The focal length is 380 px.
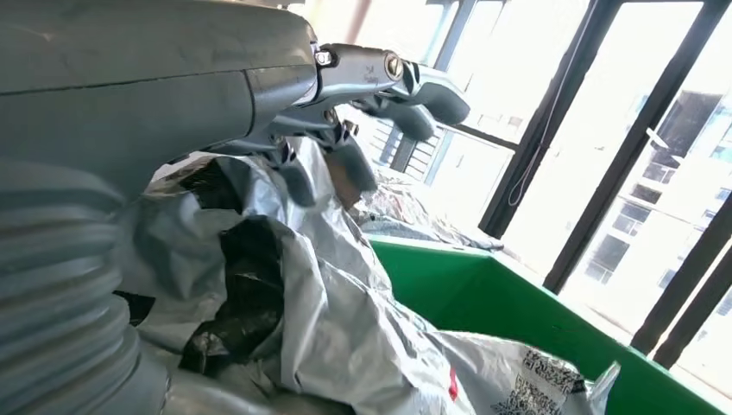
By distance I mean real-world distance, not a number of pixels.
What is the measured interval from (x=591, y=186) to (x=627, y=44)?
0.83 metres

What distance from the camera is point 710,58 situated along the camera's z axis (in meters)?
1.84

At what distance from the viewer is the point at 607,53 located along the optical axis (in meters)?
2.20

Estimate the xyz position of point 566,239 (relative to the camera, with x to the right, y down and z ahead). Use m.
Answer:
(1.260, 0.179, 2.320)

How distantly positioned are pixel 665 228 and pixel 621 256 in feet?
0.86

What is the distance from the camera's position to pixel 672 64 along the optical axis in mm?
1935

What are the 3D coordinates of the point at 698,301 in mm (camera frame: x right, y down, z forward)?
(1643, 448, 1813)

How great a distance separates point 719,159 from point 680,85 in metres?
0.44

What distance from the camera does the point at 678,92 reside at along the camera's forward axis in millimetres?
1929

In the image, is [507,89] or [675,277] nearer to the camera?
[675,277]

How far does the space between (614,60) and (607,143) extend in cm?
49.1

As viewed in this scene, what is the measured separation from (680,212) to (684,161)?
26.4cm

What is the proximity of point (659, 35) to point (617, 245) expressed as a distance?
1175 millimetres

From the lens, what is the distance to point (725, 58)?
1797 millimetres

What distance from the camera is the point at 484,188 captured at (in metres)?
2.66

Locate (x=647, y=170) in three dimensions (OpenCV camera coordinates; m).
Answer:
(1.547, -0.218, 2.017)

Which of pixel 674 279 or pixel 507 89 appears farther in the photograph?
pixel 507 89

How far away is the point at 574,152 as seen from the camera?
7.605ft

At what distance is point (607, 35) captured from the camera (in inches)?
86.74

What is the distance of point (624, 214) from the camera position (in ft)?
6.88
